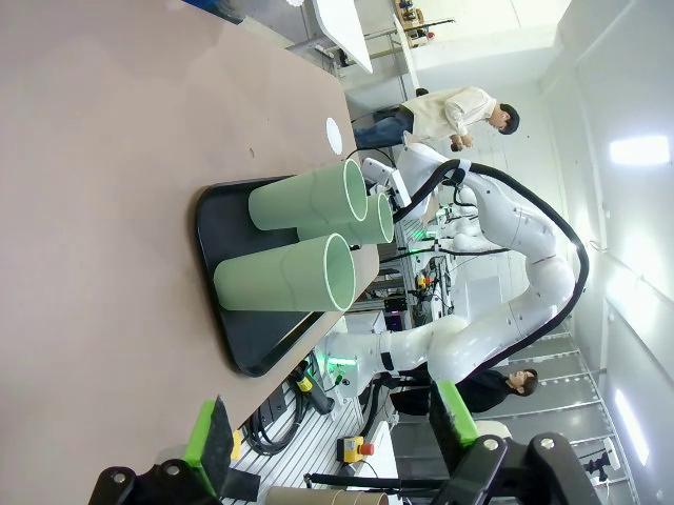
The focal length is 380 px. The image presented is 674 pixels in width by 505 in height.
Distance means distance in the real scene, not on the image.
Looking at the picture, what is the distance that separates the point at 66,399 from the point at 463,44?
4.412 meters

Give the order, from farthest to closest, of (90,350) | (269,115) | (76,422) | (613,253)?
(613,253)
(269,115)
(90,350)
(76,422)

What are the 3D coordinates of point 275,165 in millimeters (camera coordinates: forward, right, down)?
(652, -97, -167)

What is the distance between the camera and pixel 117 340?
311mm

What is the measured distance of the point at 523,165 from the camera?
4165 millimetres

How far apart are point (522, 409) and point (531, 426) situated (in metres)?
0.252

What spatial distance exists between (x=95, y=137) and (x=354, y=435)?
3.700ft

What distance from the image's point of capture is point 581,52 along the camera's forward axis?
2974 millimetres

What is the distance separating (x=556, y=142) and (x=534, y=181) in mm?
657

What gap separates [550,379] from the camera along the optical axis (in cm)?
385.8

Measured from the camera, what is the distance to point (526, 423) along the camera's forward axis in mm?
3453

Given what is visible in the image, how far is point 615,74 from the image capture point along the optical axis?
2497mm

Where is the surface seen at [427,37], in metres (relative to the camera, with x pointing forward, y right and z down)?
(3.591, 1.051, -2.442)

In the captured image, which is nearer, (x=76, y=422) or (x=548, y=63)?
(x=76, y=422)

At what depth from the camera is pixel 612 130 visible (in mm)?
2833

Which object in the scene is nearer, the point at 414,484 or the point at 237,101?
the point at 237,101

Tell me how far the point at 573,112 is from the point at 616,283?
1984 mm

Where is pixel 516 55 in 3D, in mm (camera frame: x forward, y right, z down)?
(3456, 2057, -2279)

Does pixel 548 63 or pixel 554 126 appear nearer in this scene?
pixel 548 63

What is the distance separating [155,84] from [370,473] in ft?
3.746

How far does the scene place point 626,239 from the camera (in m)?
2.896

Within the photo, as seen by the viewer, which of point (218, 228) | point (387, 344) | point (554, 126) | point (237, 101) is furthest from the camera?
point (554, 126)

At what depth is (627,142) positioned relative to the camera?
8.574ft
